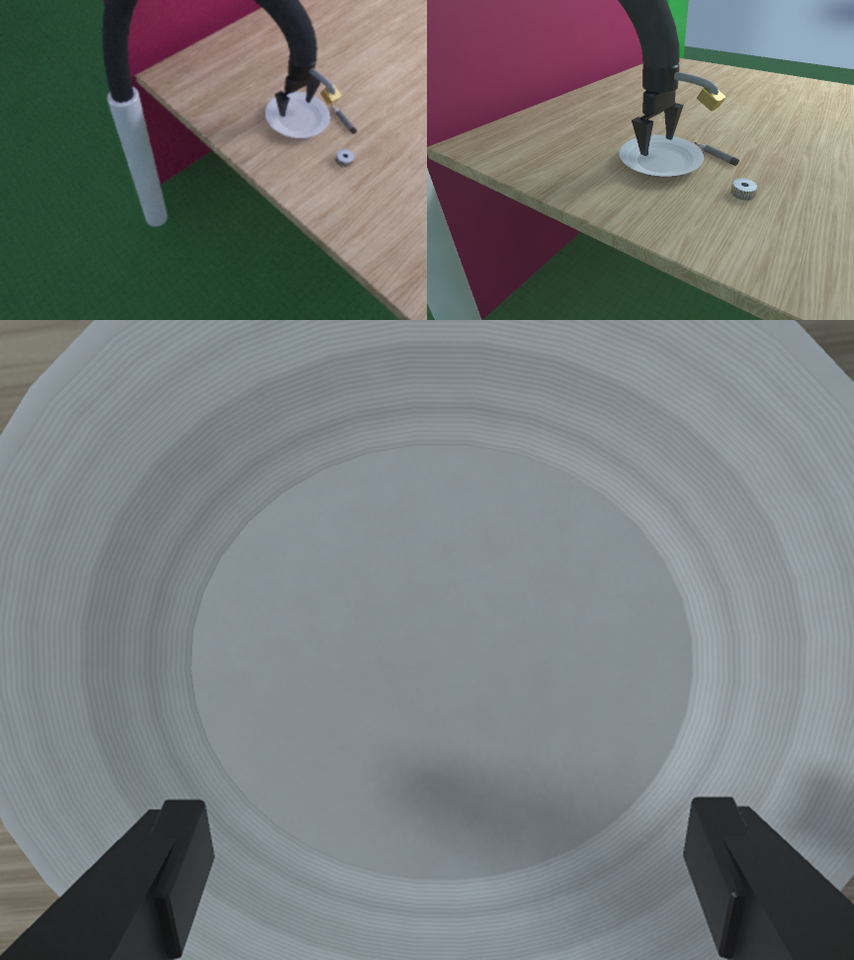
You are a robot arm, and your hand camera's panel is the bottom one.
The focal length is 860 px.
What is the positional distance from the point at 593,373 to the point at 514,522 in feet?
0.099

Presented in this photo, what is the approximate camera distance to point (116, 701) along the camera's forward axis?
0.165 meters

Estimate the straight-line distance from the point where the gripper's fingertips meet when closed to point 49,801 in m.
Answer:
0.080

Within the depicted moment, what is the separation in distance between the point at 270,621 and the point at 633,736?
0.249ft

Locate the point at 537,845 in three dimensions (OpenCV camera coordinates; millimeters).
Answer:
(24, 45, 187)

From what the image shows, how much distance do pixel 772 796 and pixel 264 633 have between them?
0.104 metres

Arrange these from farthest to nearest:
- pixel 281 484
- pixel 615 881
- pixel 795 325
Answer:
pixel 615 881
pixel 281 484
pixel 795 325

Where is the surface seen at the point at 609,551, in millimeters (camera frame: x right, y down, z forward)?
(33, -16, 155)

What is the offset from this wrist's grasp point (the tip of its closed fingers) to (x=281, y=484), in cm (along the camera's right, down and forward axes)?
(-2.9, -6.0, 0.3)

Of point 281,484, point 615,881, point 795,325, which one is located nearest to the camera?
point 795,325

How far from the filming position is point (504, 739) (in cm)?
17.4

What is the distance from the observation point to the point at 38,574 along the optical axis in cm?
14.6

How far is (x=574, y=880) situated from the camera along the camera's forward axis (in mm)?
188

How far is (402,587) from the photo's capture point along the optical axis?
159mm

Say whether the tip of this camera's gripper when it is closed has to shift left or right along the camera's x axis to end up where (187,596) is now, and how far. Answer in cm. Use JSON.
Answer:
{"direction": "left", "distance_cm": 4.8}

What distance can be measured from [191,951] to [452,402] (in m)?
0.128

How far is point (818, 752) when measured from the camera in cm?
16.1

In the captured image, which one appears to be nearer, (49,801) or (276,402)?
(276,402)

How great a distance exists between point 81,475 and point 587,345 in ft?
0.271

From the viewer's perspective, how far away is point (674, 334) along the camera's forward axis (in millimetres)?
125

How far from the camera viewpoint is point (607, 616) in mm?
161

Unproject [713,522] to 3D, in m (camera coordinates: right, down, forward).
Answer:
(0.049, -0.020, 0.147)

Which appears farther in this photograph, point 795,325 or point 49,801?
point 49,801

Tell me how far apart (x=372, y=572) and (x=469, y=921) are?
0.085m

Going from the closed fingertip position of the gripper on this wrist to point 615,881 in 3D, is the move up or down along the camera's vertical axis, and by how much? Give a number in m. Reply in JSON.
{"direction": "down", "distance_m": 0.020}

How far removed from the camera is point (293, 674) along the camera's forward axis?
6.63 inches

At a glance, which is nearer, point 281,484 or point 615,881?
point 281,484
